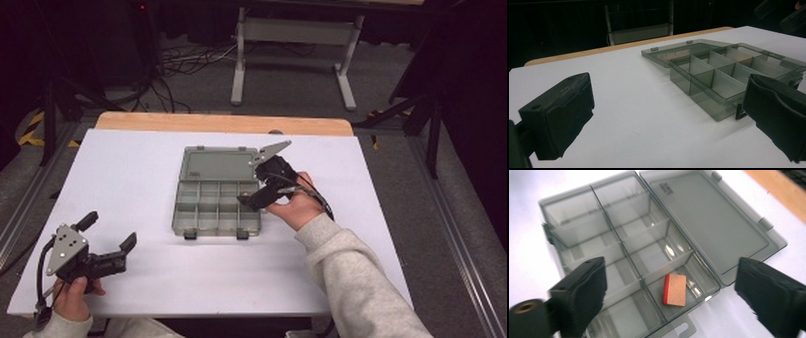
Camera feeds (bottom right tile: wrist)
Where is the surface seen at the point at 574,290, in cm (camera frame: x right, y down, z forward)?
(-3.2, 1.4, 5.9)

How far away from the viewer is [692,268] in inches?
7.79

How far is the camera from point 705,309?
0.182 meters

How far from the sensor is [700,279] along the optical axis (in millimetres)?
193

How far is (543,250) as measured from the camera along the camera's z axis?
20.1 cm

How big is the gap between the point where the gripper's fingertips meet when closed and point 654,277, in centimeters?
6.6

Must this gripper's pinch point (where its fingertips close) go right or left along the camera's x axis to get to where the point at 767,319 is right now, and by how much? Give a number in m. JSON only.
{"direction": "right", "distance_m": 0.041}

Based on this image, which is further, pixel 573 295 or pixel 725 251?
pixel 725 251

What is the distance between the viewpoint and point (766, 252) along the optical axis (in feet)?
0.695

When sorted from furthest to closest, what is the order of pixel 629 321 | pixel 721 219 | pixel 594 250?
pixel 721 219, pixel 594 250, pixel 629 321

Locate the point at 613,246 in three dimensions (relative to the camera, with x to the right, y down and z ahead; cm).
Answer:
(-4.8, -0.9, 16.5)

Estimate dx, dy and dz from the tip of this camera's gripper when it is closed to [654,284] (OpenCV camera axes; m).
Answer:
(-0.012, 0.032, 0.075)

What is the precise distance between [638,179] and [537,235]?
0.161 metres

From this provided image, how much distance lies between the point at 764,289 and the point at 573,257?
0.206 m

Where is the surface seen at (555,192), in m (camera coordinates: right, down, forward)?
(-0.164, -0.098, 0.243)

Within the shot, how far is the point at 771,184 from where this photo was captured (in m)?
0.296

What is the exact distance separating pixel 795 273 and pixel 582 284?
0.867 feet

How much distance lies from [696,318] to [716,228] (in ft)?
0.422

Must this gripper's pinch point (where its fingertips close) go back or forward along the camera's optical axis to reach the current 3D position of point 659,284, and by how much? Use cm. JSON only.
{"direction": "forward", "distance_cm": 7.5}

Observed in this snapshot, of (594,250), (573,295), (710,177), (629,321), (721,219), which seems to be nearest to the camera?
(573,295)

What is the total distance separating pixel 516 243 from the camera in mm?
203

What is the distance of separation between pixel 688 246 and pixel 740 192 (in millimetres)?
154

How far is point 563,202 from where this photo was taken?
0.194 m

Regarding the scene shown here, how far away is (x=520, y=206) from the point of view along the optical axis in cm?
22.8

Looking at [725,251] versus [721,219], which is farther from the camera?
[721,219]

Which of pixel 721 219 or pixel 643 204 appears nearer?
pixel 643 204

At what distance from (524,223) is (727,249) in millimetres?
290
